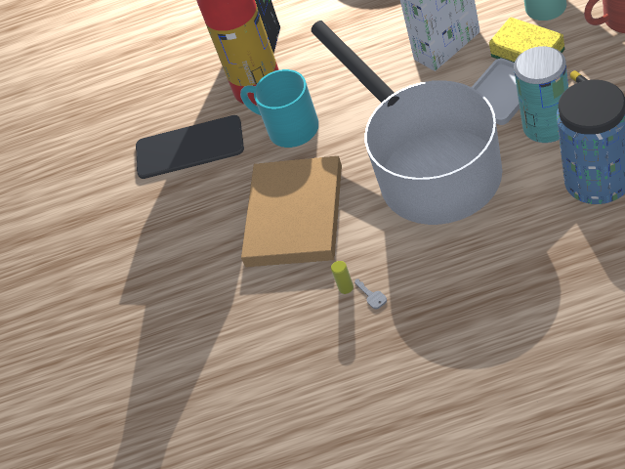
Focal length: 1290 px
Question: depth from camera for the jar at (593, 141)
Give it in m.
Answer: 1.54 metres

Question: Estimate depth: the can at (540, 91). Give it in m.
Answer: 1.64 metres

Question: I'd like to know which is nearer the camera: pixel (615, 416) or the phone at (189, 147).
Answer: Pixel (615, 416)

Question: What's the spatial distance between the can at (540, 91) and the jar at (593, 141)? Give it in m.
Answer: 0.13 metres

